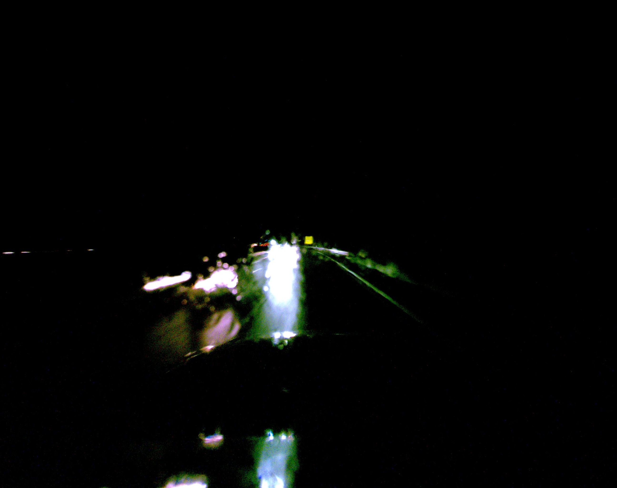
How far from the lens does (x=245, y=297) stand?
23.4 ft

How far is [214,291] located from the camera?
696 cm

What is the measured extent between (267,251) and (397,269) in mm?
71540

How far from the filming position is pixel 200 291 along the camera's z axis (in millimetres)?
6840

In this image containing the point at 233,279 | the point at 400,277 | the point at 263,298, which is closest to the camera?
the point at 263,298

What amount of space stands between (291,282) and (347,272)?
3.87m

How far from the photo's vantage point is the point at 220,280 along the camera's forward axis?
23.1 feet

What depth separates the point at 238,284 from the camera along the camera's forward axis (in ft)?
24.1

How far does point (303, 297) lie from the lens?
21.9 ft

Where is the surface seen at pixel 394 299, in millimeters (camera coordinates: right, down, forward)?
(2107, 1444, 5947)

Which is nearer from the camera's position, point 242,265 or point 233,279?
point 233,279

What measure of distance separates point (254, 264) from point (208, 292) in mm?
2580

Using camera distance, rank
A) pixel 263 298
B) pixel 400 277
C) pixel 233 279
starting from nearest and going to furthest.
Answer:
1. pixel 263 298
2. pixel 233 279
3. pixel 400 277

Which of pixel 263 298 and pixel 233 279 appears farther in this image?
pixel 233 279

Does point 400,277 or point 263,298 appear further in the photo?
point 400,277

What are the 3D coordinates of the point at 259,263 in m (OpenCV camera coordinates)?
(-2.36, 0.91, 10.16)

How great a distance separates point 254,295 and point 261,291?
56 cm

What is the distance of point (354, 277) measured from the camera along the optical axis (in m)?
10.5

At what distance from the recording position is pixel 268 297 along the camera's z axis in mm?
7028

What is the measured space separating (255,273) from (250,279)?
2.54 feet

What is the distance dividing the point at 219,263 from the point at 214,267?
0.21 m

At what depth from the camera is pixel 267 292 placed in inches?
288

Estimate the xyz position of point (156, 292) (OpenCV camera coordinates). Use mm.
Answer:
(-5714, 1817, 8439)
